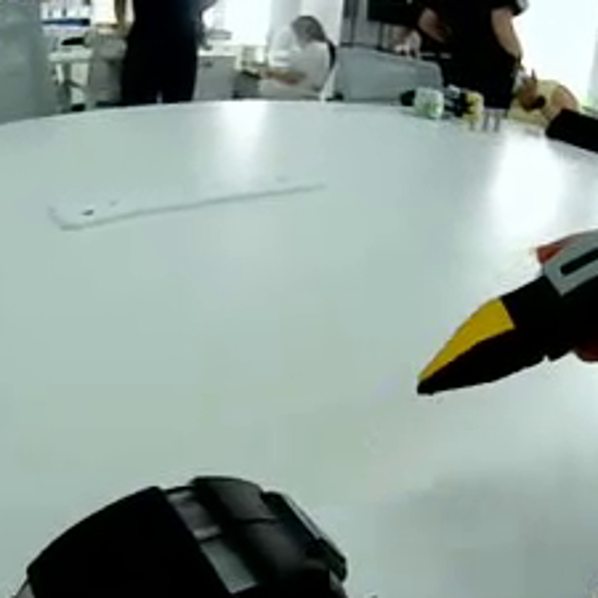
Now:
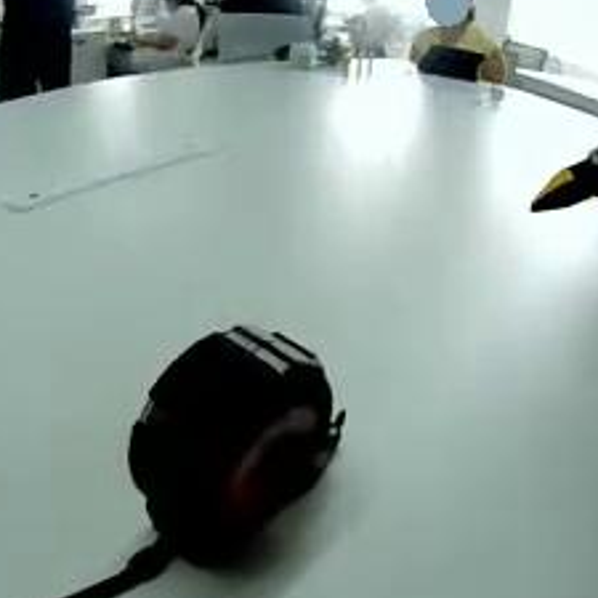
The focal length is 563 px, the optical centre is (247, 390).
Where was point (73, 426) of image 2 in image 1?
[20, 525]
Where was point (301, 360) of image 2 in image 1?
[293, 562]
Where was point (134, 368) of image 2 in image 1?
[122, 457]
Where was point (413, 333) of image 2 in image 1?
[504, 463]
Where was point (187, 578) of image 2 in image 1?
out of view
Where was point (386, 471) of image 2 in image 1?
out of view
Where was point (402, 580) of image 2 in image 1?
out of view
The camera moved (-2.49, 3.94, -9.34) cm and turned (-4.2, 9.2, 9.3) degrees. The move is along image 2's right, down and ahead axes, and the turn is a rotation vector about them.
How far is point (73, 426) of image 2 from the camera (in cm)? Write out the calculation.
In image 1: (20, 525)
Lens distortion: too large to triangulate
Estimated depth ≈ 30.0 cm
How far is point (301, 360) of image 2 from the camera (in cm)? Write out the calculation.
In image 1: (293, 562)
Lens distortion: too large to triangulate
Estimated depth ≈ 21.3 cm
